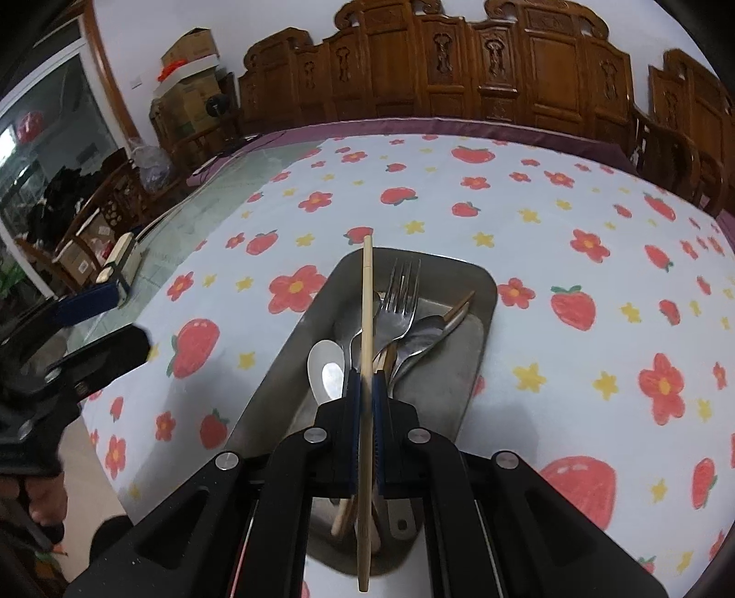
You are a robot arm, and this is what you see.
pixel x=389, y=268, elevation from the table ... 0.040 m.
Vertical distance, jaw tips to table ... 0.076 m.
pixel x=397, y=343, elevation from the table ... 0.032 m.
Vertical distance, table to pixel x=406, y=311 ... 0.038 m.
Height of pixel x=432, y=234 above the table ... 0.000 m.
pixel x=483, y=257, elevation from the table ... 0.000 m.
